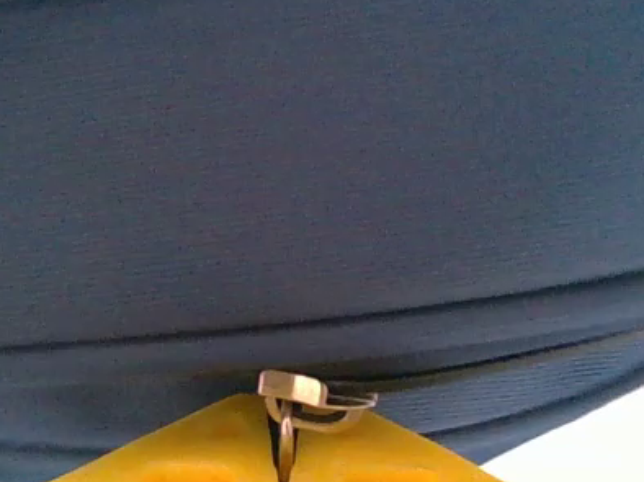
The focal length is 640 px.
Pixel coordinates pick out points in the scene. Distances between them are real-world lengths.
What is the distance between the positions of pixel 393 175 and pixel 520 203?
16 mm

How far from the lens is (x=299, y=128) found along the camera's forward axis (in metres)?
0.073

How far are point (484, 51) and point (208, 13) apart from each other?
0.031 metres

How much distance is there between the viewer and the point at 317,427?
3.10 inches

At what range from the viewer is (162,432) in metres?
0.078

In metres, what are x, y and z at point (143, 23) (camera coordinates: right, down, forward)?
(-0.019, -0.024, 0.068)

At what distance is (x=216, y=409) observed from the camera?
85mm

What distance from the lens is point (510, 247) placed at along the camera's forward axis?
0.080m

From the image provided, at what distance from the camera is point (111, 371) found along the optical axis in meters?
0.085

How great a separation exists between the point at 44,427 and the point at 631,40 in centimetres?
9.6

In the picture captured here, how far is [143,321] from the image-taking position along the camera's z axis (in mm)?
81

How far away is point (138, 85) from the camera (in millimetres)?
70

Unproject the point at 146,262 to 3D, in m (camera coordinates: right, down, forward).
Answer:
(-0.022, 0.003, 0.078)

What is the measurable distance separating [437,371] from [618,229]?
3.0 centimetres

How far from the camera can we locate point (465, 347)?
0.091 m

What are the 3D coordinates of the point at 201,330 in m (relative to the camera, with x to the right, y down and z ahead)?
(-0.016, 0.012, 0.083)
